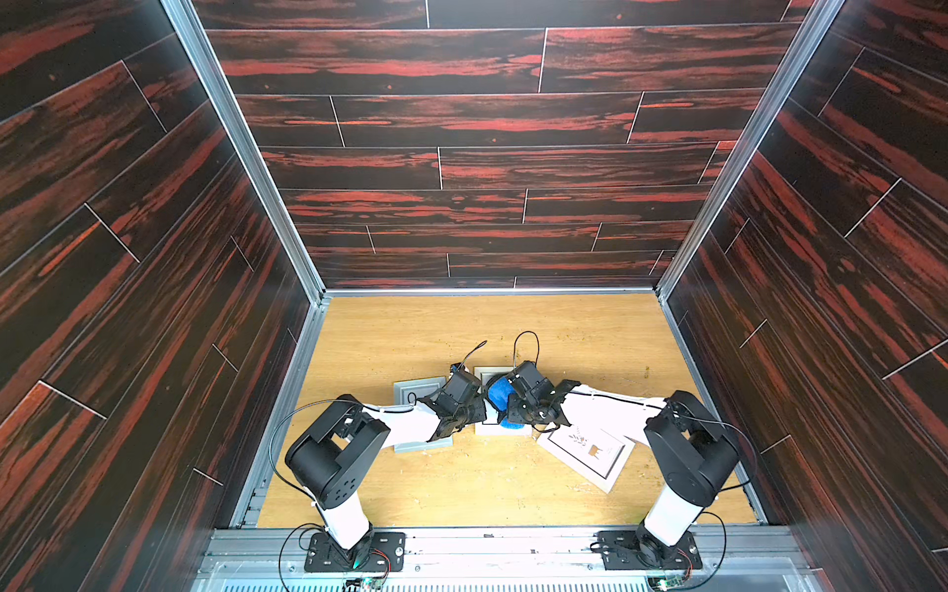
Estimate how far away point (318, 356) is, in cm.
108.3
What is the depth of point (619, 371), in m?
1.039
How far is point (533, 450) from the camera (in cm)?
89.0
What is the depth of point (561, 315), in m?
1.171
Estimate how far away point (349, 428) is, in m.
0.532
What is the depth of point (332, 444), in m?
0.503
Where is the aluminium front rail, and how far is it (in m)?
(432, 558), 0.748 m
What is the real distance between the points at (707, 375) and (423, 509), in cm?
85.5
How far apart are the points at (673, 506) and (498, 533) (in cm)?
38.1
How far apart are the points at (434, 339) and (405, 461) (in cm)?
37.4
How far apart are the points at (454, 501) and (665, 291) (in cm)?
96.4
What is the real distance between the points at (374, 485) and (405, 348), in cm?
39.2
